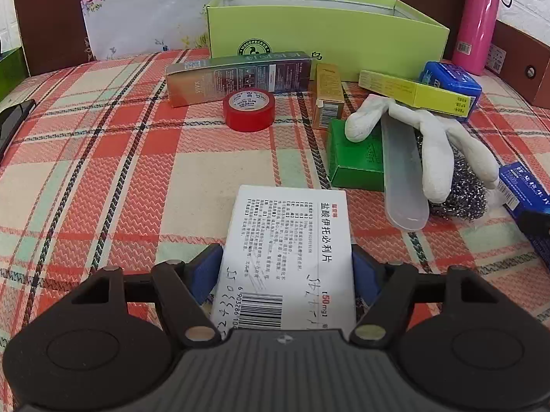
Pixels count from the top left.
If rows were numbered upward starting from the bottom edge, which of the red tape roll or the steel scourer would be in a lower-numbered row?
the steel scourer
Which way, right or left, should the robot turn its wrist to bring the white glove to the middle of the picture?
right
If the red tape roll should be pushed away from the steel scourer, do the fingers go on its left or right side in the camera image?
right
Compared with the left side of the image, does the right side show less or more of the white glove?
more
